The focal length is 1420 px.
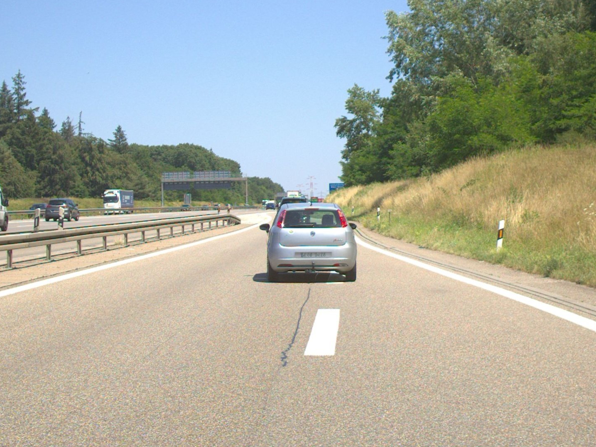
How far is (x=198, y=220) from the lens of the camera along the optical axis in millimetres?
60733

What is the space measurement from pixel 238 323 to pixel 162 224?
3275 centimetres

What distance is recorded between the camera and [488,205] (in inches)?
1972

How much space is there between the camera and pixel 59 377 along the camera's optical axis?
12382mm

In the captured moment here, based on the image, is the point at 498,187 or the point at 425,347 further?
the point at 498,187

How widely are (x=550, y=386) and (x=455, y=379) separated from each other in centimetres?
83

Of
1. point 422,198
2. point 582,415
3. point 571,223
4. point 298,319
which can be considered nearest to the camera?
point 582,415

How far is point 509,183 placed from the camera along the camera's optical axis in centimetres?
5277

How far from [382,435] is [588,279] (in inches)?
656

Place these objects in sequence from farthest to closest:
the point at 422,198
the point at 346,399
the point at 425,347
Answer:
the point at 422,198 → the point at 425,347 → the point at 346,399

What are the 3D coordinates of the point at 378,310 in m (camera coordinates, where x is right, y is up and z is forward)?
(1.12, -1.21, 19.91)

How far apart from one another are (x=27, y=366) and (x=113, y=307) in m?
6.97

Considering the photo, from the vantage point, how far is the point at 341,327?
57.0 feet

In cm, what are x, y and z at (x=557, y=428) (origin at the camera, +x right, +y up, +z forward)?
(176, -138, 969)

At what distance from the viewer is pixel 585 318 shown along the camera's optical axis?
19.2 metres

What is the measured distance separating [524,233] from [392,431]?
2886 centimetres

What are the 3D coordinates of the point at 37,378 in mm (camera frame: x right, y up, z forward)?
(-2245, -1325, 12261)

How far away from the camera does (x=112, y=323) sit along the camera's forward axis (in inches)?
699

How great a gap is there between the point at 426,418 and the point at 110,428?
2239 mm

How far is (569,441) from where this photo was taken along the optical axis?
9.21 meters

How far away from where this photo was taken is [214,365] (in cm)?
1350

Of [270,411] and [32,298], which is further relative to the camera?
[32,298]

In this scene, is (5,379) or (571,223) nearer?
(5,379)
